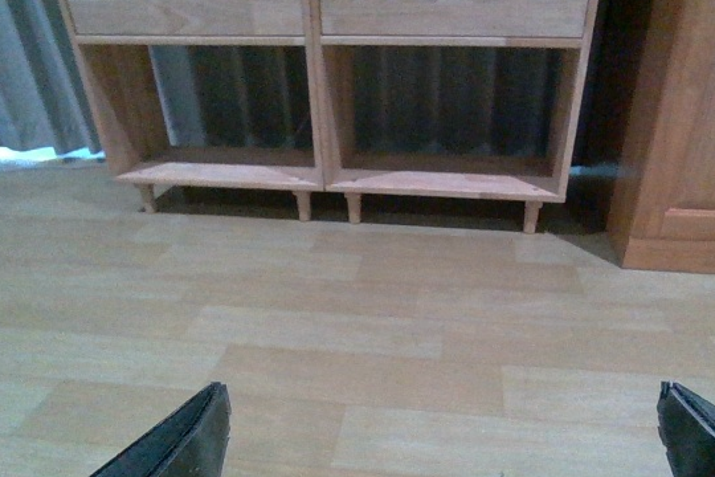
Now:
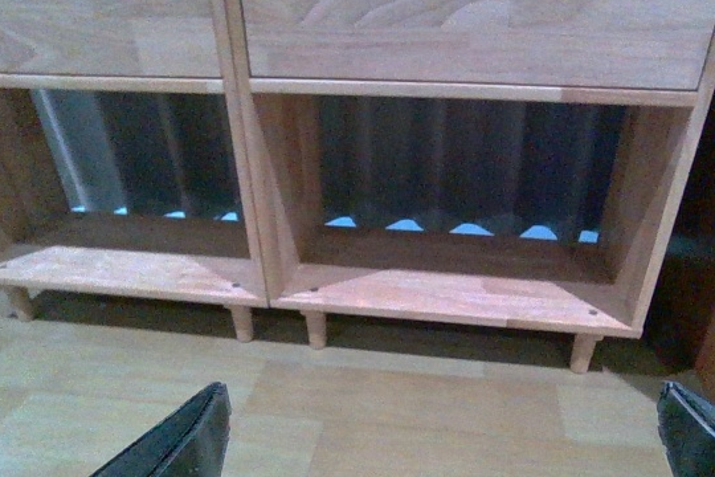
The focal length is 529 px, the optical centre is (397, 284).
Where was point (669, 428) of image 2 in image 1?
on the gripper
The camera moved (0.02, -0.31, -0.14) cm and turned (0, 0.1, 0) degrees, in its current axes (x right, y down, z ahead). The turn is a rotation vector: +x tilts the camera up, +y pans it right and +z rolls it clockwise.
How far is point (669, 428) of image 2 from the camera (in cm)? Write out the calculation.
In image 1: it moves with the camera, so can't triangulate
Depth by eye ≈ 9.7 cm
